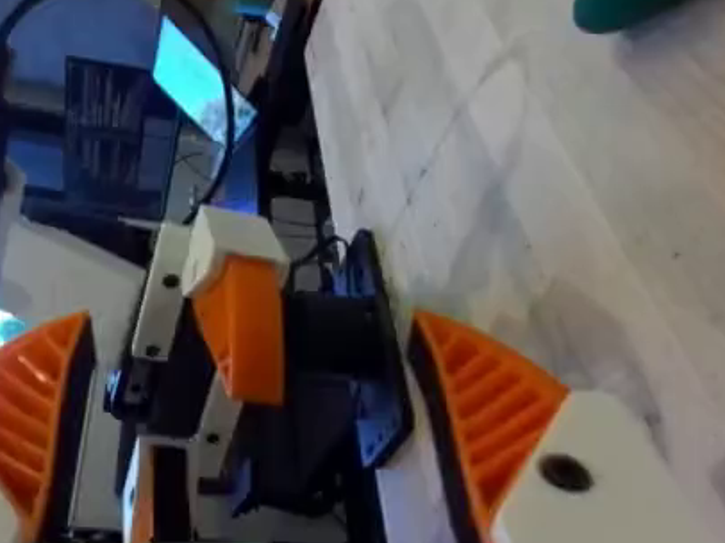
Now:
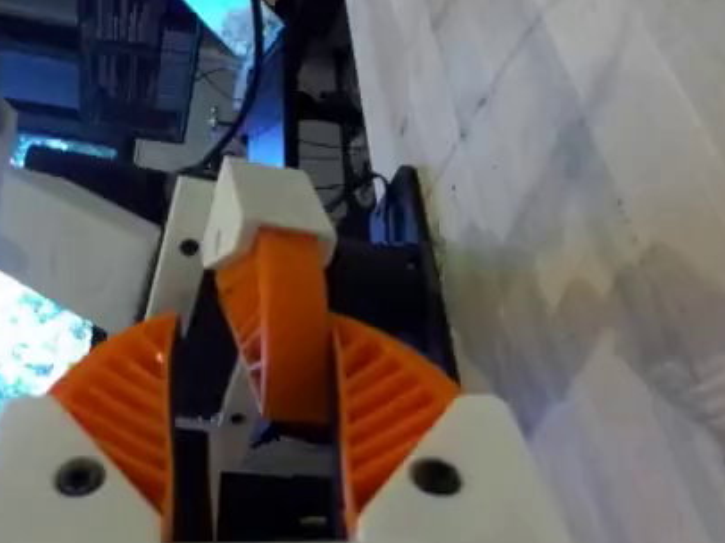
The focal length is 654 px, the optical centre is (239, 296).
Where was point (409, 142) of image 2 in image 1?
[366, 208]
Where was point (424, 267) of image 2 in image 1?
[380, 315]
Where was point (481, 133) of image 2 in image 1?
[424, 198]
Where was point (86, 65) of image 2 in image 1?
[71, 149]
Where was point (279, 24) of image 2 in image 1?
[252, 111]
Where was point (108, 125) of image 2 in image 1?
[90, 204]
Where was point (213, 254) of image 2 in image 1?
[190, 283]
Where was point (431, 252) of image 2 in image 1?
[386, 303]
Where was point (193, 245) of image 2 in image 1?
[174, 279]
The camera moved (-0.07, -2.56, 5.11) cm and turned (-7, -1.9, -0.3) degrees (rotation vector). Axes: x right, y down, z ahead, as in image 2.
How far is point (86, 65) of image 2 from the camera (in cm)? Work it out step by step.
In image 1: (71, 149)
Lens distortion: small
Corrected for the turn = (71, 149) rotated by (7, 1.9, 0.3) degrees = (89, 63)
Shift in x = 89 - 86 = 3 px, too small to triangulate
Estimated depth: about 194.5 cm
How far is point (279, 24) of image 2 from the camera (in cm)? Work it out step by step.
In image 1: (252, 111)
Lens distortion: small
Corrected for the turn = (252, 111) rotated by (7, 1.9, 0.3) degrees = (276, 21)
Shift in x = 276 - 279 = -3 px, too small to triangulate
Estimated depth: about 99.2 cm
